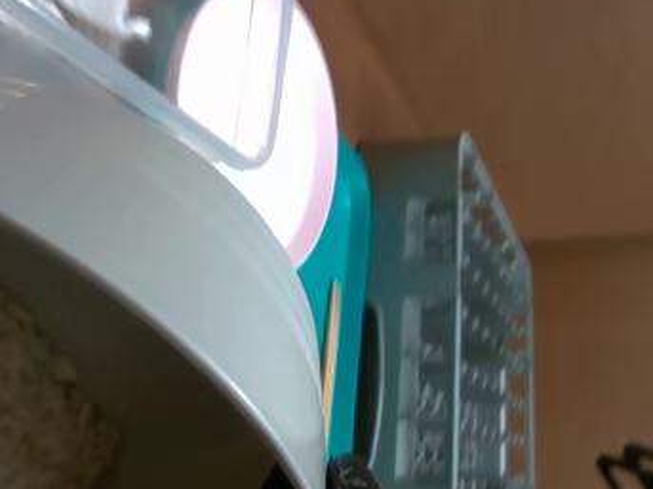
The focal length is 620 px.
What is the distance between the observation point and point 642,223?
109.3cm

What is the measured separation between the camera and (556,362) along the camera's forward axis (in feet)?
3.79

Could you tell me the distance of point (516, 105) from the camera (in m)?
0.79

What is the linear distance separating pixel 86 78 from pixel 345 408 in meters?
0.40

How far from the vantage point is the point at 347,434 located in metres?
0.52

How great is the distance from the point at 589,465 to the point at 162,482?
112.2cm

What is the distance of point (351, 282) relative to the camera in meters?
0.55

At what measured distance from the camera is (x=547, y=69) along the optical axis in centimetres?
71.0

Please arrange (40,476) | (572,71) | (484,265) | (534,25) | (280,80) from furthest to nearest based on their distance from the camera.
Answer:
(484,265)
(572,71)
(534,25)
(280,80)
(40,476)

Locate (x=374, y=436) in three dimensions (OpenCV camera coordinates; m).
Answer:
(0.040, 0.163, 0.521)

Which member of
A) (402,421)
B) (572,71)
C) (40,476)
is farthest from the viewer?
(572,71)

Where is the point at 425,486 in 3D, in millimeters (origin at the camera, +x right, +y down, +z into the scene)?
(80, 196, 496)

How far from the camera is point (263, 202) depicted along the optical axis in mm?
419

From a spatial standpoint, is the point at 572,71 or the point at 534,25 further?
the point at 572,71

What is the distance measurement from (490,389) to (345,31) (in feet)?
1.74

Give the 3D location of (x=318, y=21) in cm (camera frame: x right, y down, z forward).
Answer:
(-0.7, -19.2, 53.8)

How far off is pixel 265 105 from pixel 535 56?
536mm

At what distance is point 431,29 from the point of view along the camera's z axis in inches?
26.14

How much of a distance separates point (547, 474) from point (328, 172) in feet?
2.87

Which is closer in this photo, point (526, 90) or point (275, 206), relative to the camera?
point (275, 206)

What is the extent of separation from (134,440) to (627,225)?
1.14 m

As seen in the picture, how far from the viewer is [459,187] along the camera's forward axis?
22.31 inches

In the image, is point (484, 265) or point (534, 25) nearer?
point (534, 25)
